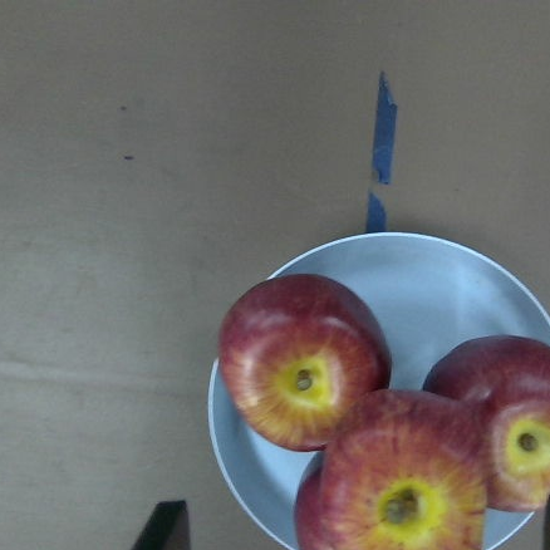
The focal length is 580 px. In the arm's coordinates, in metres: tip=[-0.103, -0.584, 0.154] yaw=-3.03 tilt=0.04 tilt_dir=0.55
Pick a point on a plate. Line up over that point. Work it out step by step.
Plate: pixel (443, 295)
Going straight down, the gripper lands at: (361, 467)
Error right in the picture ≈ 0.045 m
Error up in the picture ≈ 0.046 m
Picture right, in the arm's axes = (cos(yaw), sin(yaw)) = (cos(-3.03), sin(-3.03)) = (-0.994, -0.111)
Picture up, in the arm's axes = (-sin(yaw), cos(yaw)) = (0.111, -0.994)
Move = error right × picture right + error up × picture up = 0.045 × (-0.994, -0.111) + 0.046 × (0.111, -0.994) = (-0.040, -0.051) m
New position = tip + move = (-0.103, -0.584) + (-0.040, -0.051) = (-0.143, -0.635) m
Distance to move = √((-0.040)² + (-0.051)²) = 0.065 m
Lined up before moving (within 0.02 m)? 0.065 ≥ 0.02, so no
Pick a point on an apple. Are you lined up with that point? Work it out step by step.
Apple: pixel (402, 501)
Going straight down, the gripper lands at: (361, 467)
Error right in the picture ≈ 0.014 m
Error up in the picture ≈ -0.013 m
Picture right, in the arm's axes = (cos(yaw), sin(yaw)) = (cos(-3.03), sin(-3.03)) = (-0.994, -0.111)
Picture up, in the arm's axes = (-sin(yaw), cos(yaw)) = (0.111, -0.994)
Move = error right × picture right + error up × picture up = 0.014 × (-0.994, -0.111) + (-0.013) × (0.111, -0.994) = (-0.015, 0.011) m
New position = tip + move = (-0.103, -0.584) + (-0.015, 0.011) = (-0.118, -0.573) m
Distance to move = √((-0.015)² + 0.011²) = 0.019 m
Lined up (within 0.02 m)? 0.019 < 0.02, so yes
